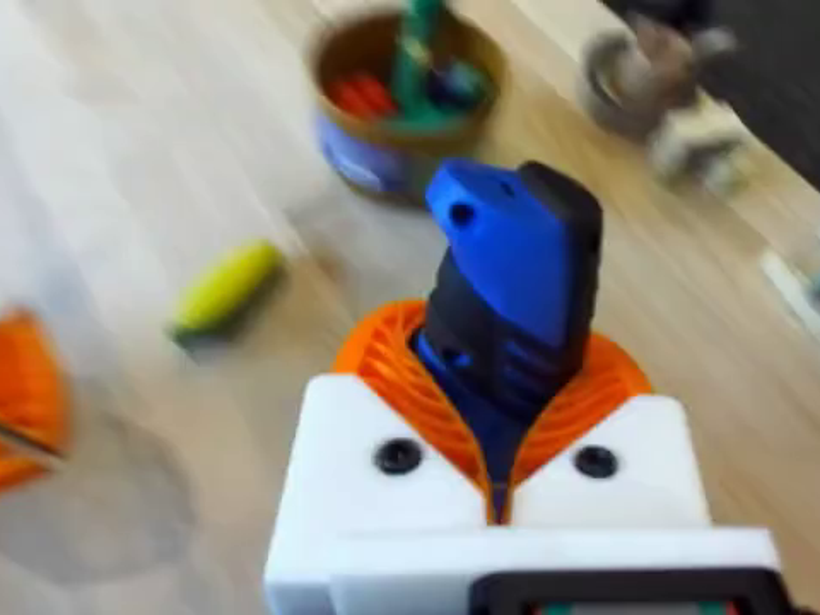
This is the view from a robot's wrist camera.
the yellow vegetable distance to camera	0.403 m
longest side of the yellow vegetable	0.085 m
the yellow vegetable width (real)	0.033 m
